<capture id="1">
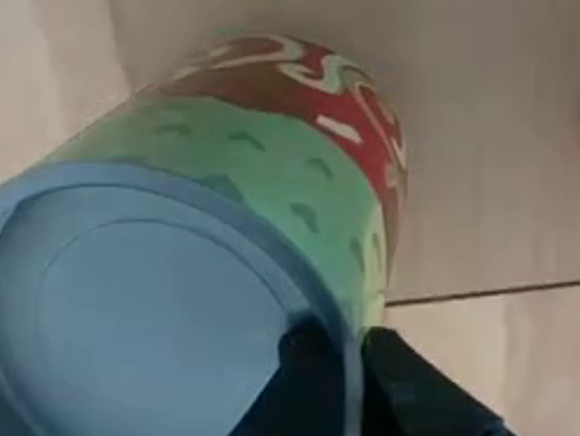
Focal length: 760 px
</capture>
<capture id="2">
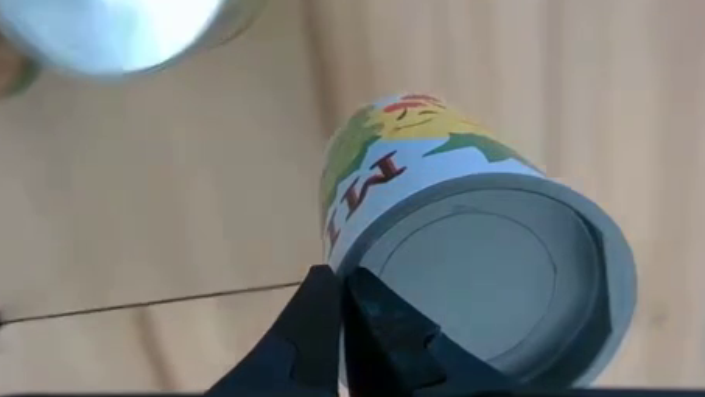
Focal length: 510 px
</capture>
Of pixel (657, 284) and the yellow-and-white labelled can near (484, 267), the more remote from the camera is pixel (657, 284).
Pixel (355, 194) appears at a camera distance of 0.12 meters.
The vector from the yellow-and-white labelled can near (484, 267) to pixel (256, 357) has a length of 0.07 meters.
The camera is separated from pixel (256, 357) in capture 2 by 0.07 meters.
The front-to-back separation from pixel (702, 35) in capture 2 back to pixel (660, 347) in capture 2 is 0.07 meters.
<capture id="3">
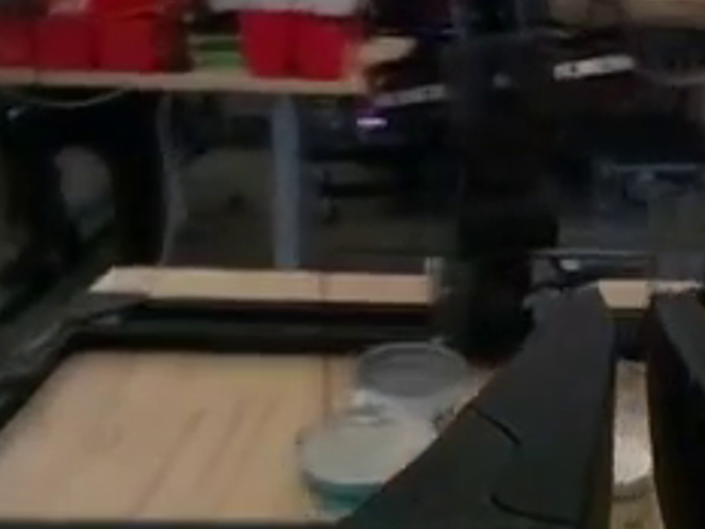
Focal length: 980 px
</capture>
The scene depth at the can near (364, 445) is 0.46 meters.
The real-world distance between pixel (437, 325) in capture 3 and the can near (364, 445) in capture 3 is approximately 0.44 meters.
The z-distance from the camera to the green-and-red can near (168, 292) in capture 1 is 0.12 meters.
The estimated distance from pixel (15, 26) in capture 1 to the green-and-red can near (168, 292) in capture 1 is 0.13 meters.
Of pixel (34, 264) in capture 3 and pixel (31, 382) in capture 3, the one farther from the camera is pixel (34, 264) in capture 3.
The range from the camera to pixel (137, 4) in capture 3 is 2.54 meters.
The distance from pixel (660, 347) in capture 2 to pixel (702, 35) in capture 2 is 0.20 meters.
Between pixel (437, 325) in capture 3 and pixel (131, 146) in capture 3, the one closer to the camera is pixel (437, 325) in capture 3.
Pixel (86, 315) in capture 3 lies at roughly 0.94 meters from the camera.
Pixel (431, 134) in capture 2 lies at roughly 0.13 meters from the camera.
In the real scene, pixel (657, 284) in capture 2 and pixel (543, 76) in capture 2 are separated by 0.16 meters, point to point.
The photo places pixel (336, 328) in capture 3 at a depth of 0.90 meters.
